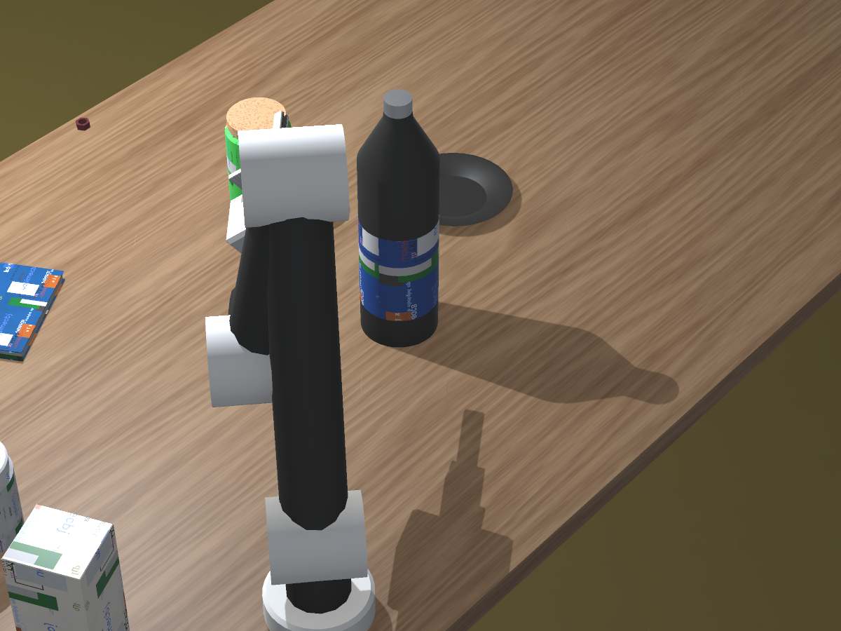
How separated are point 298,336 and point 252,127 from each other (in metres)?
0.58

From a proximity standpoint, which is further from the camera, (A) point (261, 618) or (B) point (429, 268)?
(B) point (429, 268)

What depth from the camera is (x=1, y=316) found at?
222.0 centimetres

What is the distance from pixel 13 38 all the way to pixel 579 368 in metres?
2.21

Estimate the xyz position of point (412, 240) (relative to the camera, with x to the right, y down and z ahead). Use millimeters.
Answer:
(-9, -80, 2101)

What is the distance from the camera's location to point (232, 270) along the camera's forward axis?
229.9cm

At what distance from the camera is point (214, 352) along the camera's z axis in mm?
1764

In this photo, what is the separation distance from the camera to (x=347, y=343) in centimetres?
220.8

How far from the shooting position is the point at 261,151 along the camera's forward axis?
1.66 m

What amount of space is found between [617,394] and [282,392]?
515mm

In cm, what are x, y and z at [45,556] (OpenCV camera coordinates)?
(-32.8, 21.0, 172.0)

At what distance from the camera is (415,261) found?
2.12 m

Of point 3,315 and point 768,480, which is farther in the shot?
point 768,480

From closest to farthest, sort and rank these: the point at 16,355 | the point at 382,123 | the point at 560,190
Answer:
the point at 382,123 → the point at 16,355 → the point at 560,190

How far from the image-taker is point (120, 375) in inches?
85.36

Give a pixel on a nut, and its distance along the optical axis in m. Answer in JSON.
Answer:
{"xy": [83, 123], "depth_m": 2.509}

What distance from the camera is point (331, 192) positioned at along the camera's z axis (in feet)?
5.47

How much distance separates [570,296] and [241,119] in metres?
0.43
